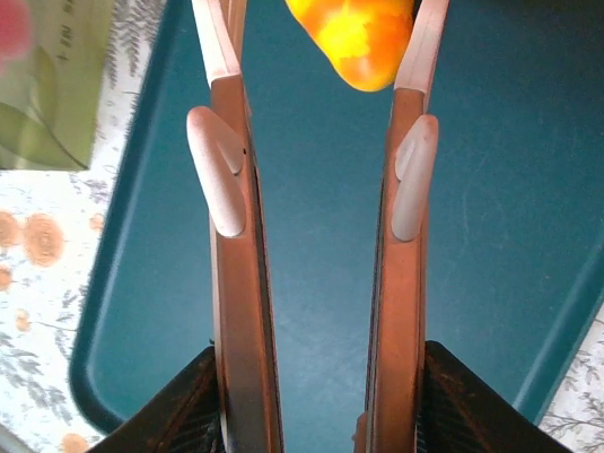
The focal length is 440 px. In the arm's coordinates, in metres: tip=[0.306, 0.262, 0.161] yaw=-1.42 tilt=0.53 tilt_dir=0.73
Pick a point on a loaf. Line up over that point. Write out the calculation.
Loaf: at (348, 9)
Going straight down, the gripper lands at: (322, 364)
Gap right in the image ~ -0.017 m (measured parallel to the ground, though from here the point appears right of the landing spot)
Gap up in the image ~ 0.121 m
Image right, in the arm's axes = (cos(yaw), sin(yaw)) = (cos(-1.42), sin(-1.42)) = (0.150, -0.989)
Image up, in the arm's axes = (-sin(yaw), cos(yaw)) = (0.989, 0.150)
Move = gap right * image right + gap up * image up = -0.017 * (0.150, -0.989) + 0.121 * (0.989, 0.150) = (0.117, 0.035) m
New position = tip + move = (0.306, 0.262) + (0.117, 0.035) = (0.423, 0.297) m
Length of the move = sqrt(0.117**2 + 0.035**2) = 0.122 m
Lined up before the move (within 0.02 m)? 0.122 >= 0.02, so no
